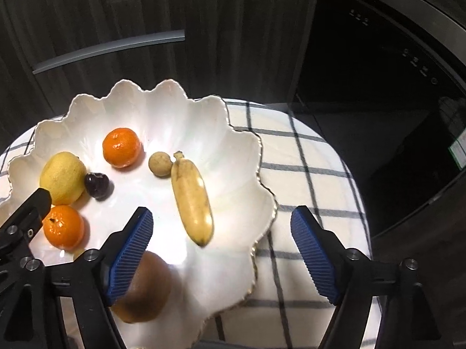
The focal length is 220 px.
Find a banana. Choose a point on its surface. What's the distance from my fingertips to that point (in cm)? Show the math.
Where the fingertips would meet: at (223, 210), depth ~ 12.9 cm
Banana: at (192, 202), depth ~ 19.9 cm
Ahead = object depth - fingertip depth = 19.9 - 12.9 = 7.0 cm
Right of the fingertips ~ -2.7 cm
Down from the fingertips ~ 1.2 cm
Distance = sqrt(ahead**2 + right**2 + down**2) = sqrt(7.0**2 + (-2.7)**2 + 1.2**2) = 7.6 cm
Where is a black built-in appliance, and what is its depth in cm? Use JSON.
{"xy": [380, 116], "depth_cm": 39.8}
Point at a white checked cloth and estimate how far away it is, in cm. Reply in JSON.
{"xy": [309, 167], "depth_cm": 25.9}
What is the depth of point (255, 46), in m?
0.687
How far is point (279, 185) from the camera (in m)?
0.245
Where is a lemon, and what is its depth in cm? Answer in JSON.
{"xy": [62, 177], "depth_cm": 18.5}
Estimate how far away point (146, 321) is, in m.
0.129
